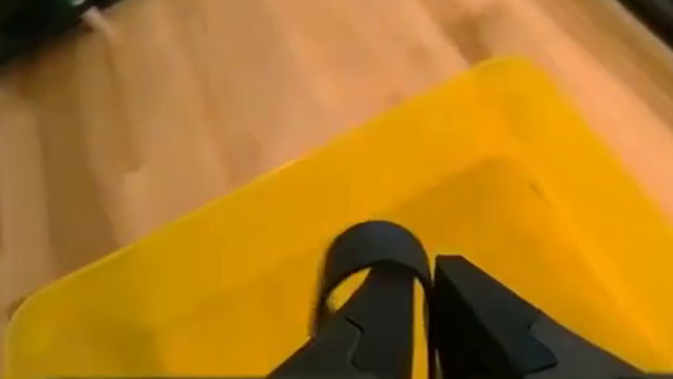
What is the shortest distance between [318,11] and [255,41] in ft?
0.159

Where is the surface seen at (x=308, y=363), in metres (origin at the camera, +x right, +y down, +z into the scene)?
(-0.003, 0.021, 0.061)

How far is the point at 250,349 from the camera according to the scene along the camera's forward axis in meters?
0.257

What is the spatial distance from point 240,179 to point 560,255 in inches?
7.14

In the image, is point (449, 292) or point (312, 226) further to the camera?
point (312, 226)

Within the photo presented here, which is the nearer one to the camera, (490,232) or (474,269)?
(474,269)

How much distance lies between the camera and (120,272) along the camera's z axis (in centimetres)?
24.0

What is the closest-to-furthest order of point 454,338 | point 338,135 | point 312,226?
point 454,338 < point 312,226 < point 338,135

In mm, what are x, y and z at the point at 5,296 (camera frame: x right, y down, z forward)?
(-197, 64, 321)

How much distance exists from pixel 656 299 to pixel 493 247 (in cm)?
7.3

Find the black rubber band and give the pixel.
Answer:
(373, 256)

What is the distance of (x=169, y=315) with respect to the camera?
0.904 feet

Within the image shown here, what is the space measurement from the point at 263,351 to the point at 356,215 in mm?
81

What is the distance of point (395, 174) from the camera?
0.261 meters

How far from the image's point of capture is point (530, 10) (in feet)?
0.984

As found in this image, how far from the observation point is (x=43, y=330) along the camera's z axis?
9.10 inches

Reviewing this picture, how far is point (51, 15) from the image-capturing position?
40.2cm

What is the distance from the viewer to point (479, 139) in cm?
26.3
